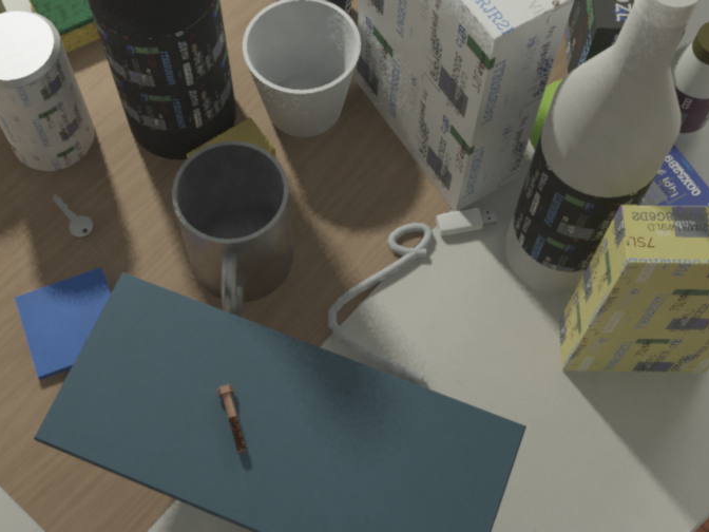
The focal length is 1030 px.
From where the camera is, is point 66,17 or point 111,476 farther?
point 66,17

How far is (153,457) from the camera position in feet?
2.020

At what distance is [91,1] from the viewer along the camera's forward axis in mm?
668

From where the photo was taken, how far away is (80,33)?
845 mm

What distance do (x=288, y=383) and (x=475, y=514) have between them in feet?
0.447

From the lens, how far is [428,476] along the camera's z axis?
615 mm

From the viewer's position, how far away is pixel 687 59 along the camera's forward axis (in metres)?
0.762

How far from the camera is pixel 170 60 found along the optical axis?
70.0cm

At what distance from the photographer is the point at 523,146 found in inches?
30.18

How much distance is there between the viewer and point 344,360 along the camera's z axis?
0.644m

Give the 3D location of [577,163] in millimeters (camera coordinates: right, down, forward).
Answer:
(132, -61, 617)

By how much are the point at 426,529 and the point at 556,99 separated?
0.264 meters

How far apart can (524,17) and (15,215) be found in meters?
0.420

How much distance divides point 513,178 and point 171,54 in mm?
283

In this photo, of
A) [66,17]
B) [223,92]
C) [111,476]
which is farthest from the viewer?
[66,17]

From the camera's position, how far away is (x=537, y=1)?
0.616 meters

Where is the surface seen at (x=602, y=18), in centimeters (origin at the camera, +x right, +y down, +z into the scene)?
(18.1, -18.1, 76.2)

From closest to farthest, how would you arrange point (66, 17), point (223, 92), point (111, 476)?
point (111, 476) < point (223, 92) < point (66, 17)

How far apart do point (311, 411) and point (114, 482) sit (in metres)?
0.171

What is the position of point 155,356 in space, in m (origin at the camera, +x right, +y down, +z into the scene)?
(-0.124, 0.056, 0.643)

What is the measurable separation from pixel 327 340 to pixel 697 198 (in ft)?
0.970

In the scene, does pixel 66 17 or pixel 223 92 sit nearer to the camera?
pixel 223 92
